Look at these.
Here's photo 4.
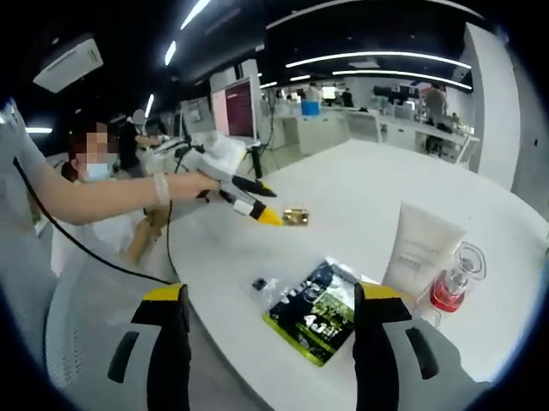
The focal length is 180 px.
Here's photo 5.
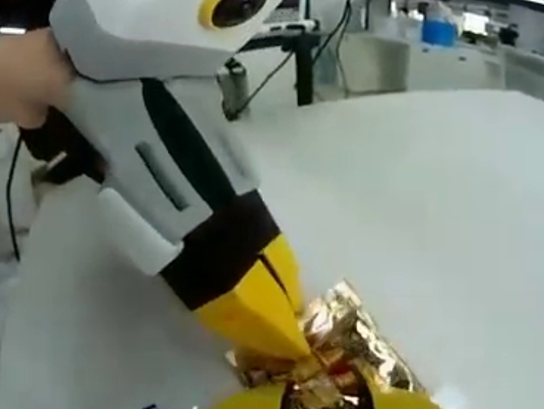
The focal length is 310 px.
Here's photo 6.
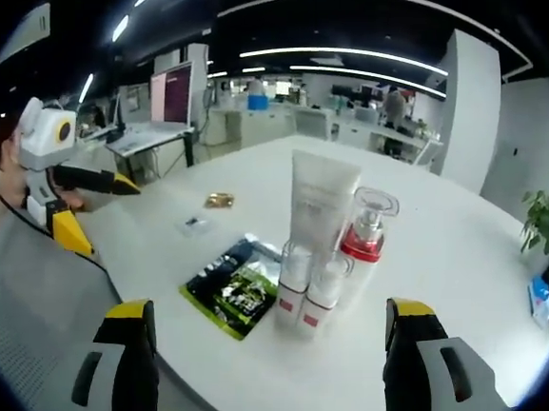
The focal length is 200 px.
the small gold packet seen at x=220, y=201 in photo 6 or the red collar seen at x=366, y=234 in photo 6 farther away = small gold packet
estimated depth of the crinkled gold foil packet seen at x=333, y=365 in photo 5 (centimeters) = 12
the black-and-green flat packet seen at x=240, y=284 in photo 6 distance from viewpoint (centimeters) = 26
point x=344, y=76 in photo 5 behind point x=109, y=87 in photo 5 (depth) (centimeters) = 330
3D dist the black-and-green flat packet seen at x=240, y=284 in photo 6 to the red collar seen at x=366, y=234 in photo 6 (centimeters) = 19
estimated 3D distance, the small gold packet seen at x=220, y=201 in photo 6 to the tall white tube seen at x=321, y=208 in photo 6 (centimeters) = 34
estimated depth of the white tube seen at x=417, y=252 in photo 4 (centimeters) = 11
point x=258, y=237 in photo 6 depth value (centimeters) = 36
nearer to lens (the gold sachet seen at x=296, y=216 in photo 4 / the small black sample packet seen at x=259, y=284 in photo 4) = small black sample packet
